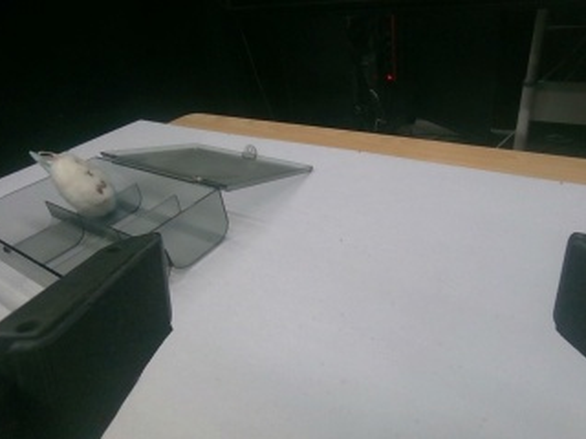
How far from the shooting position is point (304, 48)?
1.57 m

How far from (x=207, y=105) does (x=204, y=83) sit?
0.08 metres

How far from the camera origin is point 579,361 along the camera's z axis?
0.20 m

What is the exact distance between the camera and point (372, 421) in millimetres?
188

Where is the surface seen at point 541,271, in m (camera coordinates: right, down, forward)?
(0.165, 0.035, 0.253)

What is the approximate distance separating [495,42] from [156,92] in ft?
4.41

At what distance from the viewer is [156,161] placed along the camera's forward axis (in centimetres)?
43.3

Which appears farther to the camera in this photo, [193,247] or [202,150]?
[202,150]

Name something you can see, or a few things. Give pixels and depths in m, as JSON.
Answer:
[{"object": "box", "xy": [94, 220], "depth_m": 0.371}]

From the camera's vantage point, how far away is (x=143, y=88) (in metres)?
1.18

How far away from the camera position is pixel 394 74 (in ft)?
7.11

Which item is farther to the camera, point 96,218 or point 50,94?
point 50,94

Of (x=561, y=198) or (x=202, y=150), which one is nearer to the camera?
(x=561, y=198)

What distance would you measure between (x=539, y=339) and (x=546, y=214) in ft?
0.44

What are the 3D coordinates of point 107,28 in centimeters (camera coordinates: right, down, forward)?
(-47.4, -49.0, 104.0)

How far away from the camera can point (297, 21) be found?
151.4 centimetres

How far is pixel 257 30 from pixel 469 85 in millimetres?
1005

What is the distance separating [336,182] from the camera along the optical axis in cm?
39.7
